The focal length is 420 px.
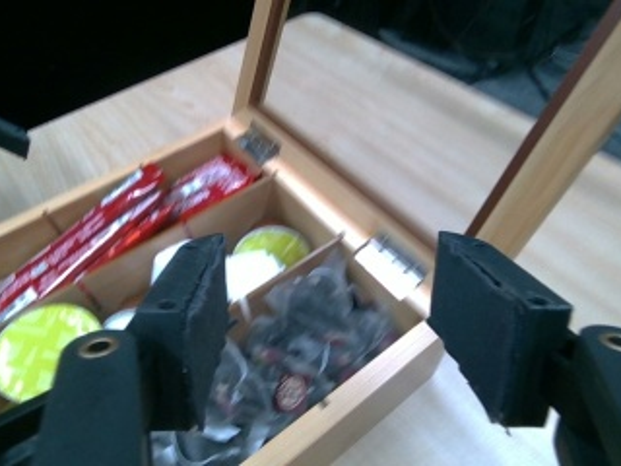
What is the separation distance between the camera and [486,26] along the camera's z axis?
1.480 metres

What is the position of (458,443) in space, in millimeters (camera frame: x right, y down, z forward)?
(85, 121, 245)

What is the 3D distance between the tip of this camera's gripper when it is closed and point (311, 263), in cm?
12.8

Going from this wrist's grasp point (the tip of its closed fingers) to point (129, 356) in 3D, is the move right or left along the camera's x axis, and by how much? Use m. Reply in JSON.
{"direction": "left", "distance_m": 0.032}

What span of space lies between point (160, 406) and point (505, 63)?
171.5cm

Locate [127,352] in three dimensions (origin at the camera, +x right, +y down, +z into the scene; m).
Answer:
(-0.028, 0.018, 0.062)

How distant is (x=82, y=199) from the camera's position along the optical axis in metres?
0.281

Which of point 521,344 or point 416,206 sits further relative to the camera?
point 416,206

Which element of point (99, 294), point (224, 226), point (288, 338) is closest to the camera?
point (288, 338)

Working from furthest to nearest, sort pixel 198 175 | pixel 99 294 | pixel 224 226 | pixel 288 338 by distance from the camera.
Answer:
1. pixel 198 175
2. pixel 224 226
3. pixel 99 294
4. pixel 288 338

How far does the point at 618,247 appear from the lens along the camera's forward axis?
0.329 meters

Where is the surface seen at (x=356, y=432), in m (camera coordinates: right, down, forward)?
(0.025, 0.108, 0.229)

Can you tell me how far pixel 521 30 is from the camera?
143.5 cm

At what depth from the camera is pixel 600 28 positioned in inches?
6.06

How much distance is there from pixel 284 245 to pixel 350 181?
59 millimetres

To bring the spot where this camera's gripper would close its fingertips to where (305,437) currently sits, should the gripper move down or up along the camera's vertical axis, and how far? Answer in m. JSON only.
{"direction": "down", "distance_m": 0.082}

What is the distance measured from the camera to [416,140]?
0.261 m

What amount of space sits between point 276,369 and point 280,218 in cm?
11.6

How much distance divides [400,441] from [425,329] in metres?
0.082

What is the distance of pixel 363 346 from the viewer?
0.228 meters

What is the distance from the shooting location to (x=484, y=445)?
24.4 cm

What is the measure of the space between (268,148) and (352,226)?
3.58 inches

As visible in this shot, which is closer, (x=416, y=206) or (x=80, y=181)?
(x=416, y=206)

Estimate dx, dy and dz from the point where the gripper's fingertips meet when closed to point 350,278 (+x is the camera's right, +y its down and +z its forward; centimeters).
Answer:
(1.9, 2.1, 14.1)

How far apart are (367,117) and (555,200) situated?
135mm

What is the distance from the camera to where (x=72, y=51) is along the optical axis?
119.6 cm
